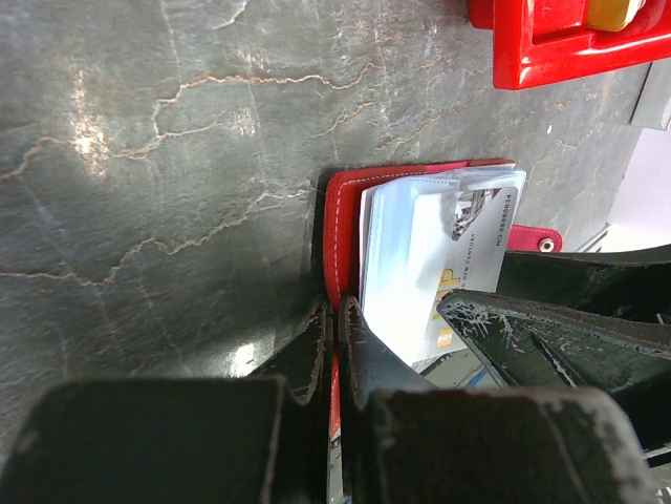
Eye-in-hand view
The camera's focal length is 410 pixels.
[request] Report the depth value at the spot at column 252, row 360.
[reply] roughly 134 millimeters
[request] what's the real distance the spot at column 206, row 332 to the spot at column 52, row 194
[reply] roughly 54 millimeters
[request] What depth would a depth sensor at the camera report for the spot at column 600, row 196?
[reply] roughly 534 millimeters
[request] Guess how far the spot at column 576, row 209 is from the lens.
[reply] roughly 445 millimeters
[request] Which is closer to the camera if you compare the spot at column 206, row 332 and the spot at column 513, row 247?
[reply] the spot at column 206, row 332
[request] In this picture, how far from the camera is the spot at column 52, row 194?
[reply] roughly 76 millimeters
